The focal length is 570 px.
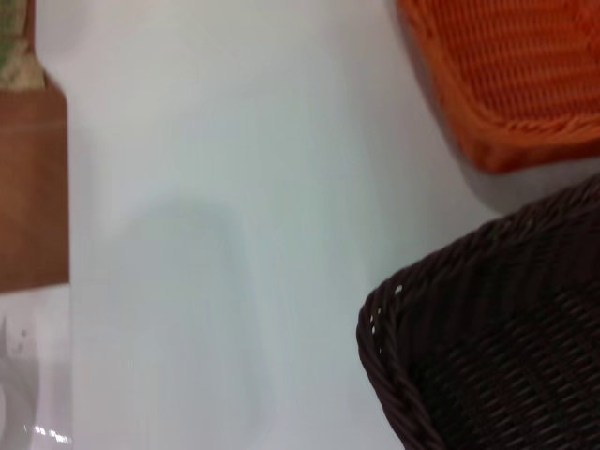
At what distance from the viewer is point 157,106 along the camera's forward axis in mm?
425

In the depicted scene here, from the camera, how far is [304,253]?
14.80 inches

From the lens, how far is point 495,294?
31.7 cm

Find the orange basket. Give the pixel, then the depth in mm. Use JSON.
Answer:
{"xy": [516, 76], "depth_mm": 432}

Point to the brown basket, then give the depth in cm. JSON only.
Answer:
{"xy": [497, 338], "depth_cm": 33.7}

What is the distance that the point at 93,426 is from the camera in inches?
12.90

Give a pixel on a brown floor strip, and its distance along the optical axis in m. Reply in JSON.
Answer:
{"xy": [33, 187], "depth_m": 0.394}

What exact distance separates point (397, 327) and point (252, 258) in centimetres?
13.6

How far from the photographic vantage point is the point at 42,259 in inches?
14.61

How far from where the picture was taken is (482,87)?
16.81 inches

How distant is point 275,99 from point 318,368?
20.4cm

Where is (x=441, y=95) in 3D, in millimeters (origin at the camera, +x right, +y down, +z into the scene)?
(83, -81, 353)

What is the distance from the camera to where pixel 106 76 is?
436 millimetres

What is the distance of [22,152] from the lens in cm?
40.5

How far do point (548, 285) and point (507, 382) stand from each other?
6.2 cm

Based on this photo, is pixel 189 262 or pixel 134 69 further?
pixel 134 69

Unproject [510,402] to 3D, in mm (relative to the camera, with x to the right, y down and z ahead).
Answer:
(114, 99, 321)

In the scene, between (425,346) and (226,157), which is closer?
(425,346)

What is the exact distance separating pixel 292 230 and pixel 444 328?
0.12 m

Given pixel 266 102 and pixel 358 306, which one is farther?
pixel 266 102
